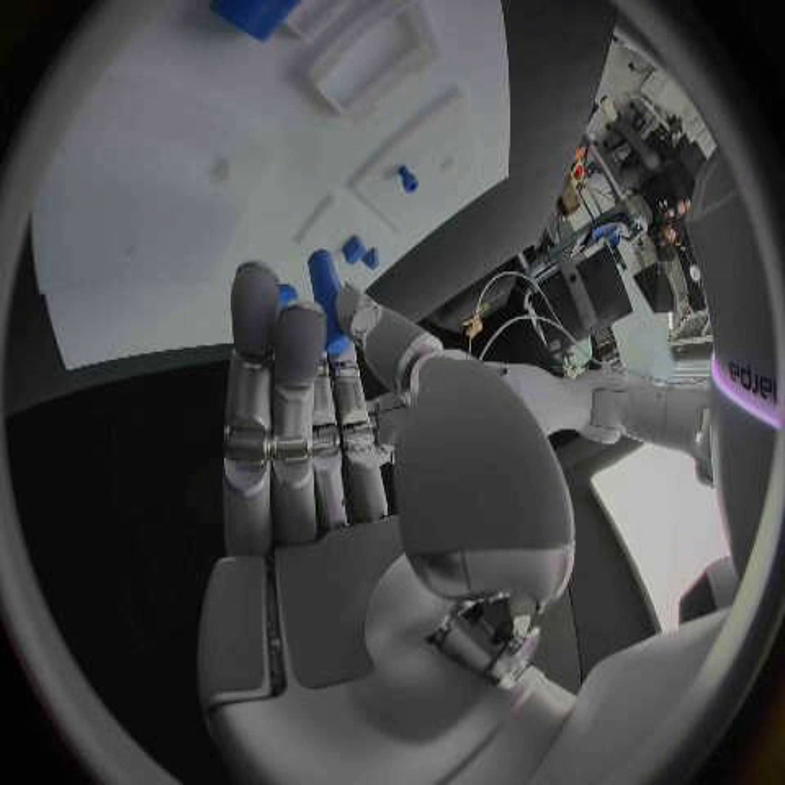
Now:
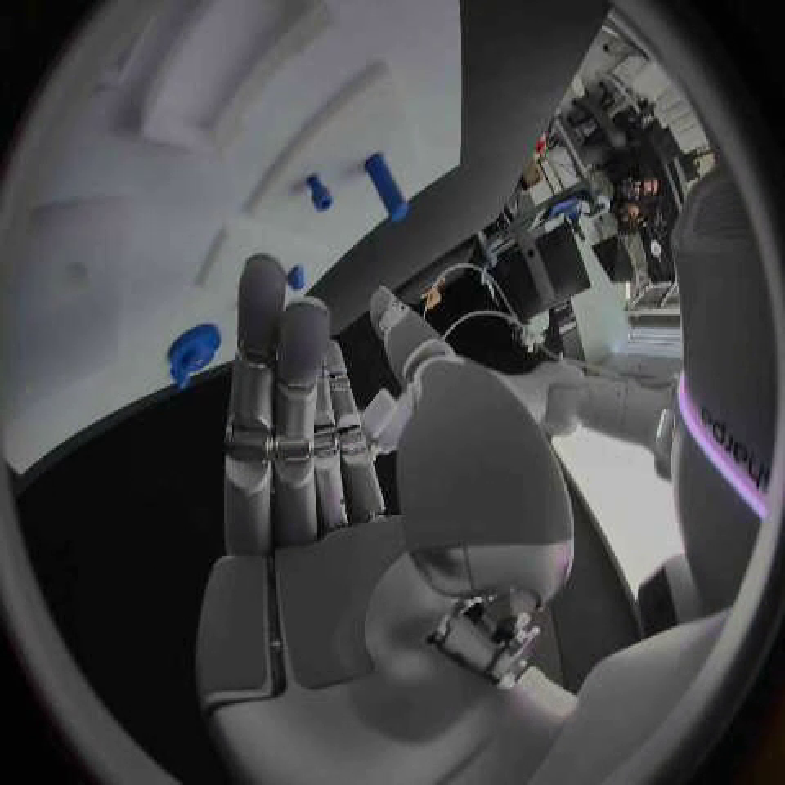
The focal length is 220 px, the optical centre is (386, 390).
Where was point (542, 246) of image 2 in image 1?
[583, 270]
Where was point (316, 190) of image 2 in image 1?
[406, 176]
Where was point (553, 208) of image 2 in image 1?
[593, 232]
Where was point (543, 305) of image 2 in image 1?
[585, 330]
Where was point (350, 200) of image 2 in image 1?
[423, 197]
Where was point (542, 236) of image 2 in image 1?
[582, 260]
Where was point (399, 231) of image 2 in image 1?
[455, 239]
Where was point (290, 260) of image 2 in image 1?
[370, 241]
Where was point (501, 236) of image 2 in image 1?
[543, 262]
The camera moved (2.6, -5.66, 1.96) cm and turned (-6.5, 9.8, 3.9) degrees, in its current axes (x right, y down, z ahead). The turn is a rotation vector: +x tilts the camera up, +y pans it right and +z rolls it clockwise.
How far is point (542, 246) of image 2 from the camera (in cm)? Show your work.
In image 1: (583, 270)
Lens distortion: too large to triangulate
Depth ≈ 84.9 cm
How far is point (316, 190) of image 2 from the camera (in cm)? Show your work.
In image 1: (406, 176)
Lens distortion: too large to triangulate
Depth ≈ 11.3 cm
